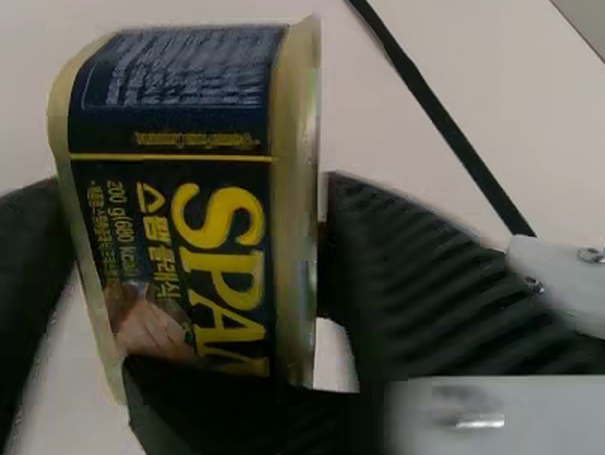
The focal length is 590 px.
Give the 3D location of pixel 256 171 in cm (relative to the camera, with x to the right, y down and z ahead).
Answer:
(-0.8, -1.0, 10.1)

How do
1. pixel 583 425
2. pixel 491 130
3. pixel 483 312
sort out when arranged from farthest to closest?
pixel 491 130
pixel 483 312
pixel 583 425

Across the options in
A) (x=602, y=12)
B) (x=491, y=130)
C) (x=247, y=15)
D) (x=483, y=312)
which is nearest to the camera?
(x=483, y=312)

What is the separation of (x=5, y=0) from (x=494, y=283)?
38.7cm

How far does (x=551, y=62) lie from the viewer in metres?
0.623

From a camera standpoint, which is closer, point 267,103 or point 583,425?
point 583,425

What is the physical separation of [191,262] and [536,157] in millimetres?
487

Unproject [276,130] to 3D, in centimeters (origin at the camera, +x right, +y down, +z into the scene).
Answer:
(-0.5, -1.6, 9.8)

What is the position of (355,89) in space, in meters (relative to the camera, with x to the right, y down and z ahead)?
(0.042, -0.112, 0.475)

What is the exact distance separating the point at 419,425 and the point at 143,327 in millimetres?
64

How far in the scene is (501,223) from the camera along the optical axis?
1.558 ft

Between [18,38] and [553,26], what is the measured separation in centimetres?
56.2

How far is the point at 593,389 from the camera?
75 millimetres

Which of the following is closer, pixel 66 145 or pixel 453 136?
pixel 66 145

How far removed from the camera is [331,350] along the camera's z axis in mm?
356

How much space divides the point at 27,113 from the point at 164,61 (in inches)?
10.79

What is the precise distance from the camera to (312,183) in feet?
0.348

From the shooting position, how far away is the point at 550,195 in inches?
20.36

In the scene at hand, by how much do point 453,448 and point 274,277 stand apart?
0.050 meters

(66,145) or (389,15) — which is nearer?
(66,145)

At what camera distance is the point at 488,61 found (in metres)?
0.575

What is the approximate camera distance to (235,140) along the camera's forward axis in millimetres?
99

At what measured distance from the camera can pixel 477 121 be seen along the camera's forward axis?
522 mm
